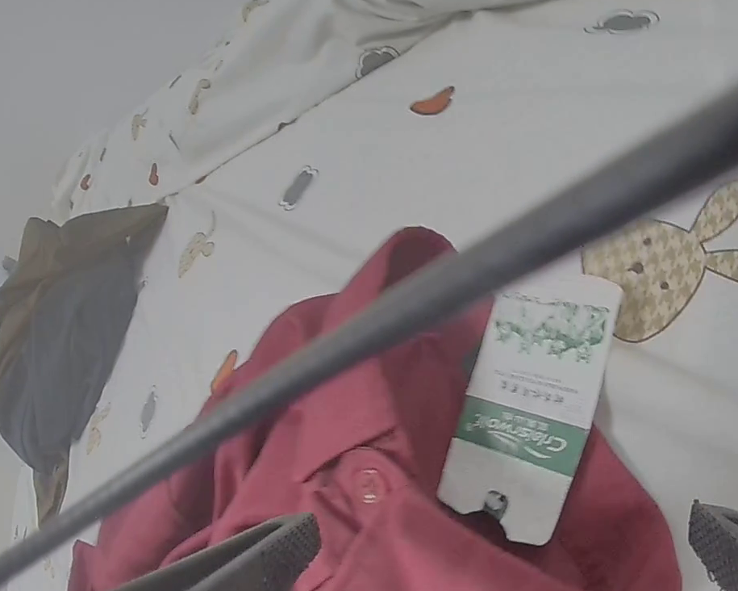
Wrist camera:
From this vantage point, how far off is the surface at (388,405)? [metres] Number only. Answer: 0.134
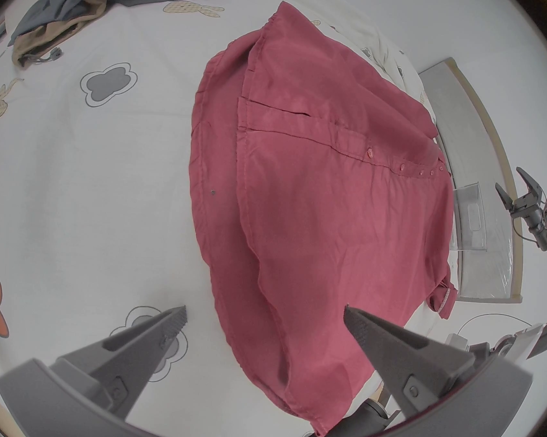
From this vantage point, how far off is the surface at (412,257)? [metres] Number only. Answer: 0.211
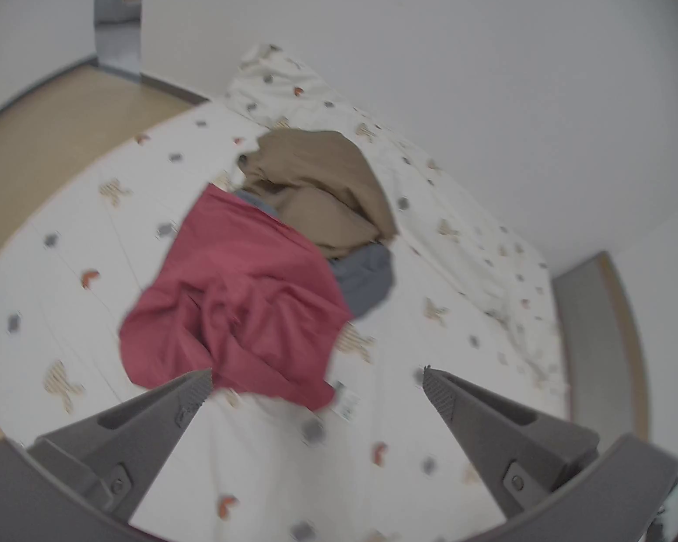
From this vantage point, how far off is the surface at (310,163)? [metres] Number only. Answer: 0.392
